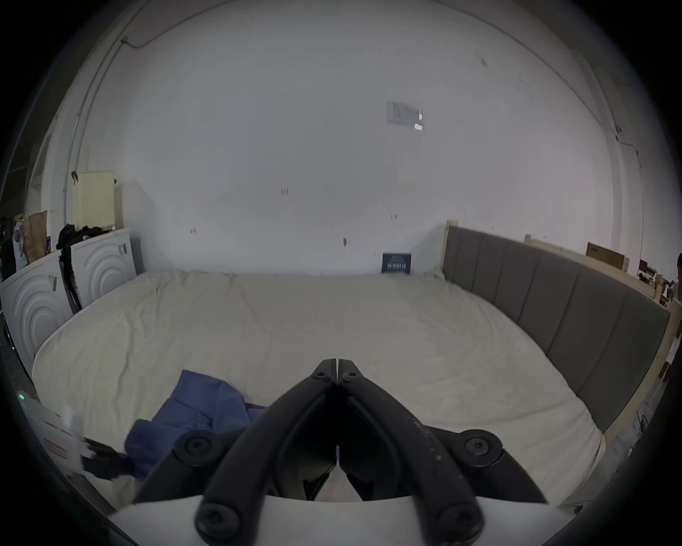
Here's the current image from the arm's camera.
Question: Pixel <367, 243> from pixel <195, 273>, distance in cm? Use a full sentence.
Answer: The segment joining pixel <367, 243> and pixel <195, 273> has a length of 104.5cm.

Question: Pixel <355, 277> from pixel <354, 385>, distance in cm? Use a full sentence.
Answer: The segment joining pixel <355, 277> and pixel <354, 385> has a length of 98.7cm.

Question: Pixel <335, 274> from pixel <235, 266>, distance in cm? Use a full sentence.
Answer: The segment joining pixel <335, 274> and pixel <235, 266> has a length of 62.2cm.

